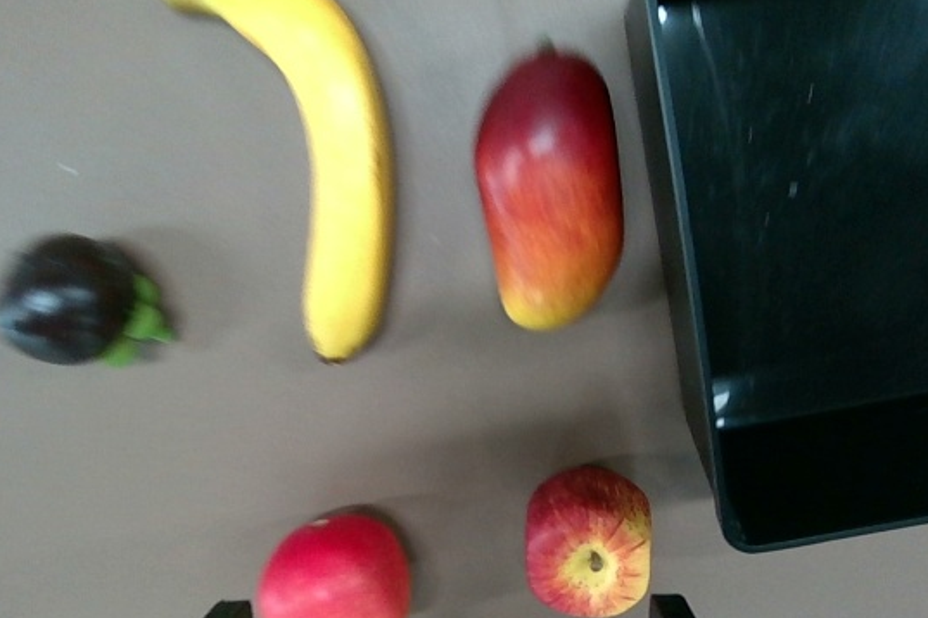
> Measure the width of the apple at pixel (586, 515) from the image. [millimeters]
59 millimeters.
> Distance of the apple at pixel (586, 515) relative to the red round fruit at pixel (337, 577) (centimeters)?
12.6 centimeters.
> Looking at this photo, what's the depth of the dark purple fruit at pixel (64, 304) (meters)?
0.302 meters.
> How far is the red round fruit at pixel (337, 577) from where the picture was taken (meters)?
0.328 meters.
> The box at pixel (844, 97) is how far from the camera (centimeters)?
31.0 centimeters.
